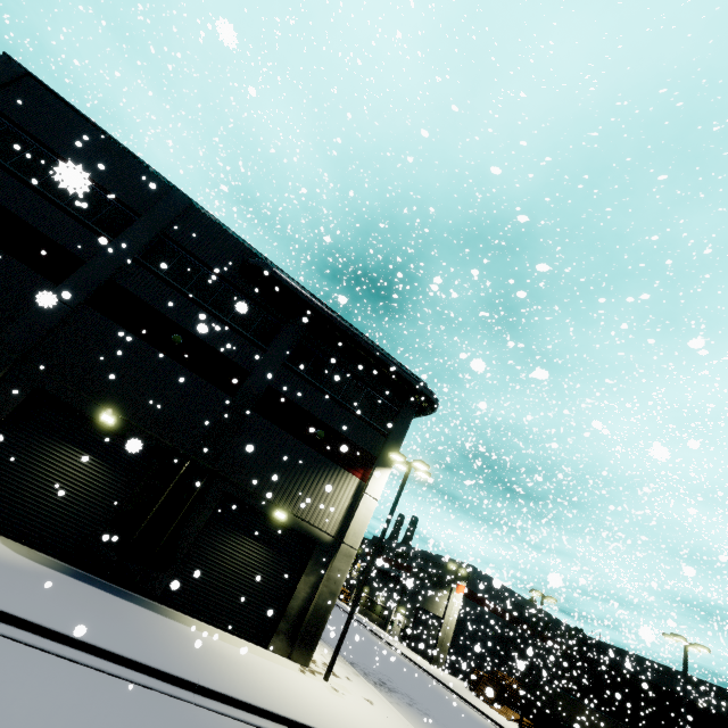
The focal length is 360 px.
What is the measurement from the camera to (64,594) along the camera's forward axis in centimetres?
1029

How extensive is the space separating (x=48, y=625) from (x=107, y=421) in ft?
24.5

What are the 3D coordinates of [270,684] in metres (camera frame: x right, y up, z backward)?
(-3.02, -10.32, -11.73)

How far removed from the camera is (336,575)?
16.9 m

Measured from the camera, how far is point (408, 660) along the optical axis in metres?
35.1

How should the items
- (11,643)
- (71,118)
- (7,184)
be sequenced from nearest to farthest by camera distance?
(11,643) < (7,184) < (71,118)

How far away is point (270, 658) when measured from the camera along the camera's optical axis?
14.2 m

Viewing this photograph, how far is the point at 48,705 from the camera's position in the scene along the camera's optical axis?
650 cm

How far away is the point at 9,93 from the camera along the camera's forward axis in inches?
604

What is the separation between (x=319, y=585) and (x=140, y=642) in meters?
8.25

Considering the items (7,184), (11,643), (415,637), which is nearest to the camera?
(11,643)

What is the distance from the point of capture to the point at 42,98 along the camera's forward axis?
15914 mm

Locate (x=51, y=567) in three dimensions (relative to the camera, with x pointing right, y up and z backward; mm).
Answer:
(-10026, -6519, -11688)

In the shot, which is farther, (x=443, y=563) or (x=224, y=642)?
(x=443, y=563)

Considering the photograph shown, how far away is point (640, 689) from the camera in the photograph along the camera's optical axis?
34.2 m

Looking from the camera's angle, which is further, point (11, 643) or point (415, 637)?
point (415, 637)

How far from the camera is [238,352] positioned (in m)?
17.4

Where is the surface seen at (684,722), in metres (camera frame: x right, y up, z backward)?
(19.82, -22.21, -22.53)

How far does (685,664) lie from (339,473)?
1066 inches

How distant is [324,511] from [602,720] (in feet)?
118

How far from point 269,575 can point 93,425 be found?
377 inches

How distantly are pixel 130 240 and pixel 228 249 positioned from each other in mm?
4177
